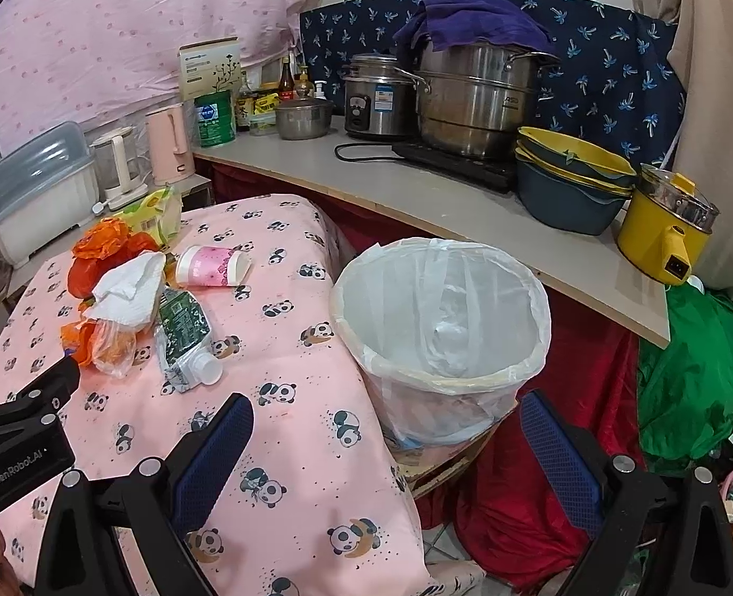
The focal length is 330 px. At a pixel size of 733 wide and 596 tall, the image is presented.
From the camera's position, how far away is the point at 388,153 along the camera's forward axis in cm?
76.9

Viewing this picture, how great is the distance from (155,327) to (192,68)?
2.972ft

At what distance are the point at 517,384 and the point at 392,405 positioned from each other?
12.5 cm

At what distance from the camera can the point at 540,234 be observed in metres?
0.47

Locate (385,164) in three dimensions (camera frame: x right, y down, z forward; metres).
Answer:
(0.040, -0.301, 0.700)

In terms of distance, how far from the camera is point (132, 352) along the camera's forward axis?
0.29 meters

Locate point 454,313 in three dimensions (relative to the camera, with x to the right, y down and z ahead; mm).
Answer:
(135, 24, 496)

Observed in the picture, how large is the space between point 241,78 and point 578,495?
4.068 feet

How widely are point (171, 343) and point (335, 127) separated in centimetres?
98.2

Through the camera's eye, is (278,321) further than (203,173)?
No

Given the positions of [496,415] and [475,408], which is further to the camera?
[496,415]

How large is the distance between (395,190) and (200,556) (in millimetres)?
588

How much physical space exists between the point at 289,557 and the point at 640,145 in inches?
36.72

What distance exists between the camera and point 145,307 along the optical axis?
0.29m

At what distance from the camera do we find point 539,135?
535 millimetres

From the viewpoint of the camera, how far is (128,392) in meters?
0.27

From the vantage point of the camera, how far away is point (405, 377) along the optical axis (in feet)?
0.92

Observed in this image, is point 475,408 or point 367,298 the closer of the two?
point 475,408

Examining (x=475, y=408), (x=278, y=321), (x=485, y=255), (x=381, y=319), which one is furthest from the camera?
(x=381, y=319)

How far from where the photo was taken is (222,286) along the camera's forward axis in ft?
1.29

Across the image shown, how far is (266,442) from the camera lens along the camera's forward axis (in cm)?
24.3

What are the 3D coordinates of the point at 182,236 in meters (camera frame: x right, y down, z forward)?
(-0.330, -0.110, 0.518)

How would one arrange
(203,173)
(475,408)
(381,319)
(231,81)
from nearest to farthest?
1. (475,408)
2. (381,319)
3. (231,81)
4. (203,173)
